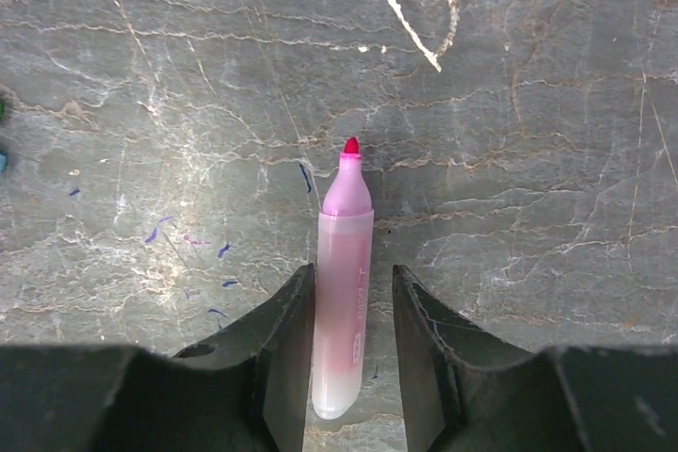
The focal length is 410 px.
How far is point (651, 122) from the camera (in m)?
0.149
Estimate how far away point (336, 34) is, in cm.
14.0
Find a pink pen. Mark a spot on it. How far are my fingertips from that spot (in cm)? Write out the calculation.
Where the fingertips would meet: pixel (354, 273), depth ≈ 15.0 cm
Pink pen: pixel (347, 214), depth ≈ 13.5 cm
Forward = object depth - fingertip depth = 13.5 - 15.0 = -1.5 cm
Right of the fingertips ≈ -0.2 cm
Down from the fingertips ≈ -2.1 cm
Straight-line distance = √(forward² + right² + down²) = √((-1.5)² + (-0.2)² + (-2.1)²) = 2.6 cm
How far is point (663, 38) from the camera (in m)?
0.143
